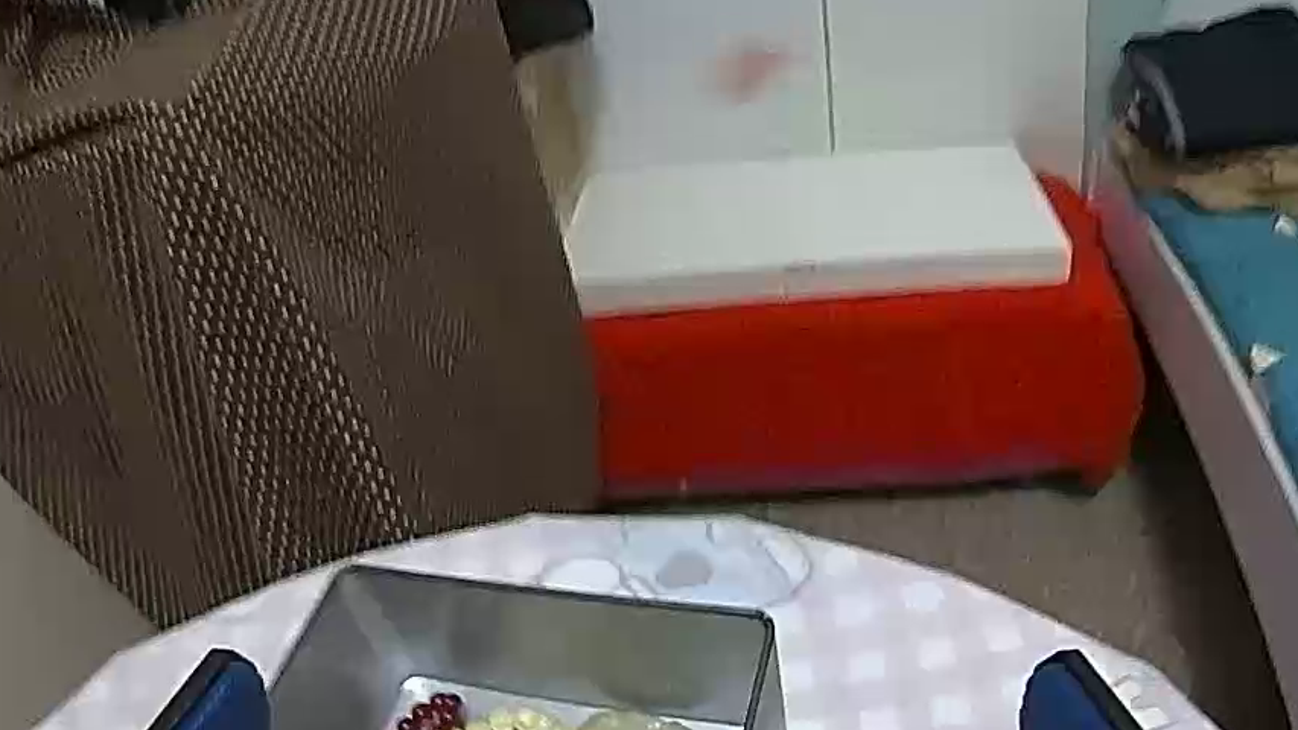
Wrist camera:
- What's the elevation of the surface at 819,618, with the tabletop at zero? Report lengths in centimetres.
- 0 cm
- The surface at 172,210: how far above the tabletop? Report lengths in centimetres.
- 7 cm
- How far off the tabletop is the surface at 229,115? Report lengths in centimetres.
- 11 cm
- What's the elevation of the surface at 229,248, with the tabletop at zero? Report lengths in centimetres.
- 3 cm
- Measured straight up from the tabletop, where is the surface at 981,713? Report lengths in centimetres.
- 0 cm
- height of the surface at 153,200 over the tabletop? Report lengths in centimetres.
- 8 cm
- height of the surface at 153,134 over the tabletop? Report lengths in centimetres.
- 12 cm
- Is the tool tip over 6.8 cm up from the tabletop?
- Yes
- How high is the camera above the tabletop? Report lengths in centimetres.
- 27 cm
